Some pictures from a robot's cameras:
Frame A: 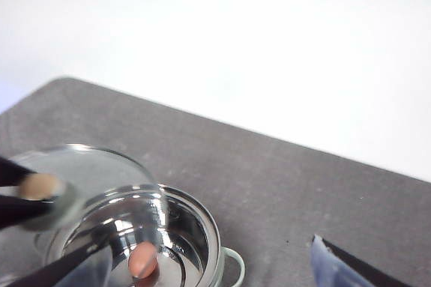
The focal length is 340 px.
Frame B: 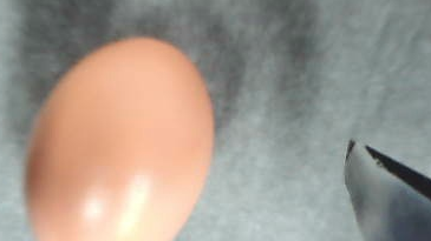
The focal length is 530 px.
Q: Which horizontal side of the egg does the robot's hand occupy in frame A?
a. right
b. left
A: a. right
